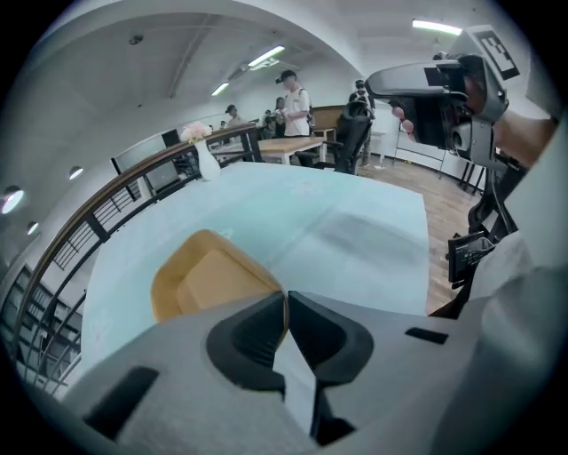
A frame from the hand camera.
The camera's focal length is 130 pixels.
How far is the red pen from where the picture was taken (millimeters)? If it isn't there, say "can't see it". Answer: can't see it
Are the camera and the surface at (288, 104) less than 700 millimeters apart? Answer: no
